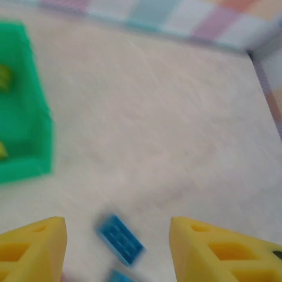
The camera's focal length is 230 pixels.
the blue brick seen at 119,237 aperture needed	1.3 inches.
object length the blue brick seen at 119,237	2.7 inches.
